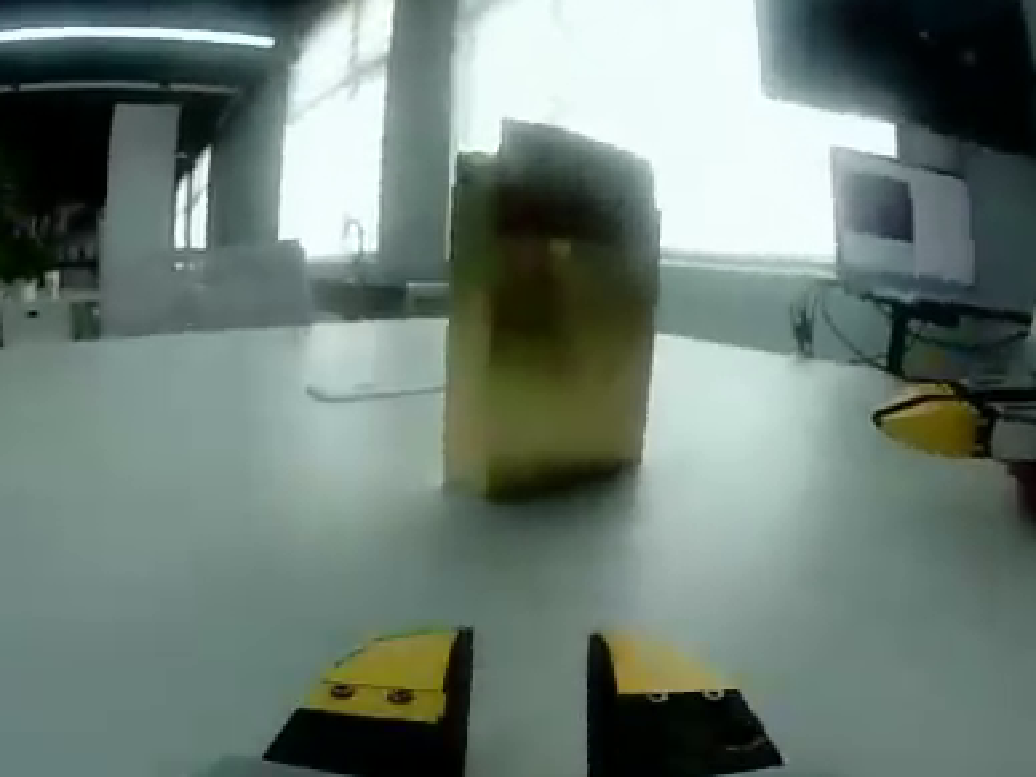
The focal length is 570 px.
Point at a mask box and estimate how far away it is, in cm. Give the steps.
Position in the image: (548, 321)
Endpoints: (543, 484), (562, 132)
Span in pixels = sqrt((562 - 543)^2 + (484 - 132)^2) = 353 px
Actual span: about 18.0 cm
Distance = focal length * actual span / span in pixels = 570 * 18.0 / 353 = 29.1 cm
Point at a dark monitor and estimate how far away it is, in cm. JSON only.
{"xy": [890, 33], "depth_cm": 67.7}
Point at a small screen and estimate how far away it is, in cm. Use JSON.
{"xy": [906, 220], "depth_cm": 79.7}
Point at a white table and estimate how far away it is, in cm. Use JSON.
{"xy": [38, 570], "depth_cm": 15.9}
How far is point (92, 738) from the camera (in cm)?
9.3
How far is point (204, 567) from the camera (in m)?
0.189
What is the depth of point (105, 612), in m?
0.146
